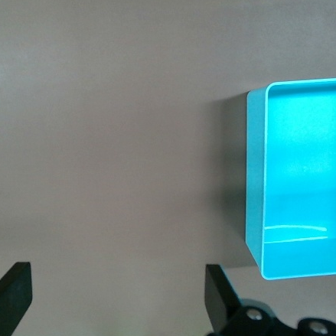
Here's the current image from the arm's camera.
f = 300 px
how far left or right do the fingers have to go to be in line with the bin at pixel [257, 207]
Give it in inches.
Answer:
right 8.2
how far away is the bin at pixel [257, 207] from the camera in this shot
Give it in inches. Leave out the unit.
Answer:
19.4
